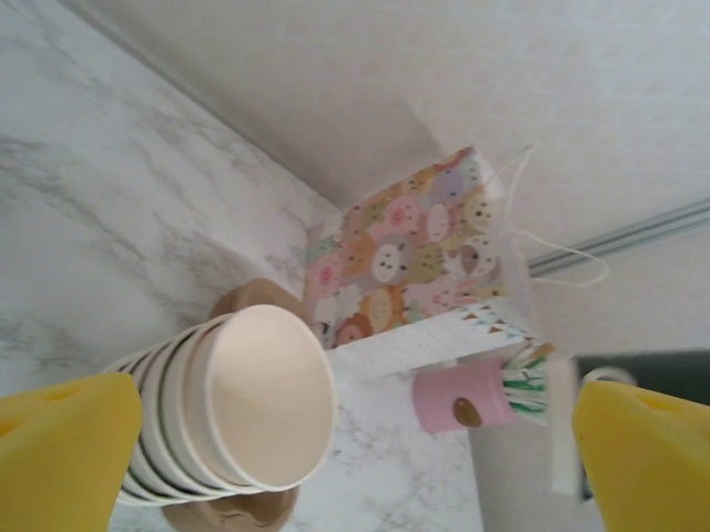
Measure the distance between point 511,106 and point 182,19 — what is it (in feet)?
1.42

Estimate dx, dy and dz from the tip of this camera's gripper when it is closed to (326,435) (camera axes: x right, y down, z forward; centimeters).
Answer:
(-1.5, 6.1, 13.5)

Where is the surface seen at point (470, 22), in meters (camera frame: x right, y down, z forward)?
(0.135, -0.277, 0.493)

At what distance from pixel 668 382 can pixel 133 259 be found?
1.353ft

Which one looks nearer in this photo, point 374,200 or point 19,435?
point 19,435

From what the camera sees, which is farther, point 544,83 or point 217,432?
point 544,83

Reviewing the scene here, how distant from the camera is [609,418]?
8.3 cm

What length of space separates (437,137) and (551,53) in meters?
0.18

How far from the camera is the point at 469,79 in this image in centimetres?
55.9

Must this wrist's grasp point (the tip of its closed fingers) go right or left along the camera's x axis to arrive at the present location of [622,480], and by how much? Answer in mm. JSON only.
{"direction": "right", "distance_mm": 49}

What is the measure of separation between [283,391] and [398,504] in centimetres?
46.8

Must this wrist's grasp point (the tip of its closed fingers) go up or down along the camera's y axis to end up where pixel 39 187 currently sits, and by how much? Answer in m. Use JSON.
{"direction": "up", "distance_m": 0.094}

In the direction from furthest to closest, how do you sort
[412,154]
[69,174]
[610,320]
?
[610,320]
[412,154]
[69,174]

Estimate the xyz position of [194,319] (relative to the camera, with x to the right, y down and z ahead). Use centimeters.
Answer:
(-16.1, 5.7, 44.0)

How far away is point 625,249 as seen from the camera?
2.894ft

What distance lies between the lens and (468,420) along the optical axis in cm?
68.7

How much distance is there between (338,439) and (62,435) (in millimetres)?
520

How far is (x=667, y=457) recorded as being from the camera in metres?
0.07

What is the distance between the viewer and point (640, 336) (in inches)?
32.03

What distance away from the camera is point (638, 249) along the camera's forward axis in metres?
0.87

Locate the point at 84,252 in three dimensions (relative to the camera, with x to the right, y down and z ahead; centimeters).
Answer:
(-23.3, -1.0, 37.3)

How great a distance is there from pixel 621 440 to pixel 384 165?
2.123 ft

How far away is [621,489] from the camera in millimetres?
79

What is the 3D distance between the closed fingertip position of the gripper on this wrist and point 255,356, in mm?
148

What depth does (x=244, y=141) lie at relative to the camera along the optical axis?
0.60m

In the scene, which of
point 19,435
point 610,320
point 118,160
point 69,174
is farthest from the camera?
point 610,320

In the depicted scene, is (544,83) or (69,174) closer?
(69,174)
